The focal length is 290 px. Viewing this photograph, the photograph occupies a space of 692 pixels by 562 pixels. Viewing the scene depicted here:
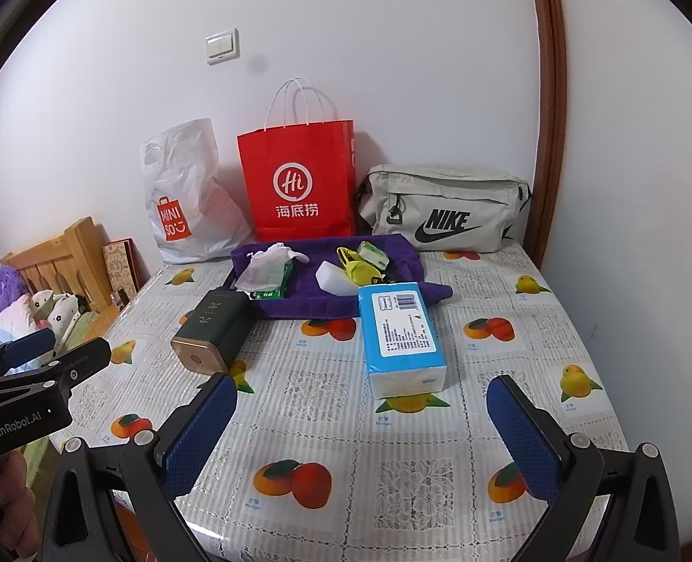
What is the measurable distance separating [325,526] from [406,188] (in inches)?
22.63

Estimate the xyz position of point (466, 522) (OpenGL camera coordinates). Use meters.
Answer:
(0.111, -0.229, -0.192)

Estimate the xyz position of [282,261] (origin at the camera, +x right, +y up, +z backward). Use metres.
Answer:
(-0.121, 0.036, -0.548)

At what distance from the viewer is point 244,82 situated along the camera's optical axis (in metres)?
0.568

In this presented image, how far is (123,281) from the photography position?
2.766ft

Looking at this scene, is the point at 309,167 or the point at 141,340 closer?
the point at 141,340

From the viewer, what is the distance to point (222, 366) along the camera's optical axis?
1.176ft

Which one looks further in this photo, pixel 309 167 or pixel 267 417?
pixel 309 167

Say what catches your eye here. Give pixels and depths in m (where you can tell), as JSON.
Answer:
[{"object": "red paper bag", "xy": [299, 181], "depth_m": 0.581}, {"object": "clear plastic bag", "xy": [266, 272]}, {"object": "purple towel", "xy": [318, 301], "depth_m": 0.444}, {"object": "white Miniso bag", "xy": [185, 196], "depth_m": 0.530}, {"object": "blue tissue pack", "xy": [402, 334], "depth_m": 0.341}, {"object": "grey Nike pouch", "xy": [447, 210], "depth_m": 0.562}]

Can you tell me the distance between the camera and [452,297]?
482mm

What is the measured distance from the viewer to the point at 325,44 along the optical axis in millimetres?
512

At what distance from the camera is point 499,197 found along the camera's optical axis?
0.553 meters

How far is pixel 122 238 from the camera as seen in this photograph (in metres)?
0.826

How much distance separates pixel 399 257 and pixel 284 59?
534 mm

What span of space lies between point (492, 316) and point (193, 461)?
0.459 metres

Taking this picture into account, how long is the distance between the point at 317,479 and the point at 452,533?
14.8 centimetres

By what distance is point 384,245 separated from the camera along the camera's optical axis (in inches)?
23.96
